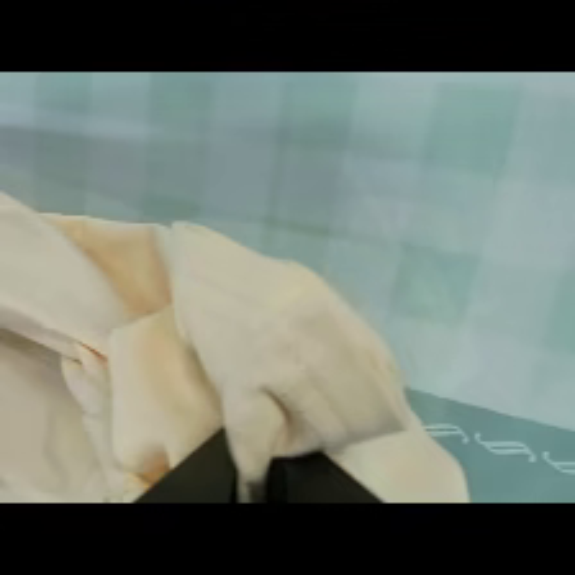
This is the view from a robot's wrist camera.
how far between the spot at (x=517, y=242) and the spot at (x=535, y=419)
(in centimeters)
9.9 cm
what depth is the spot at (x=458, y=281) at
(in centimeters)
31.6 cm
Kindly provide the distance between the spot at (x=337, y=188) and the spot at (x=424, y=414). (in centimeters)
14.0 cm
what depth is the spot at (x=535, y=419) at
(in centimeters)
32.3 cm
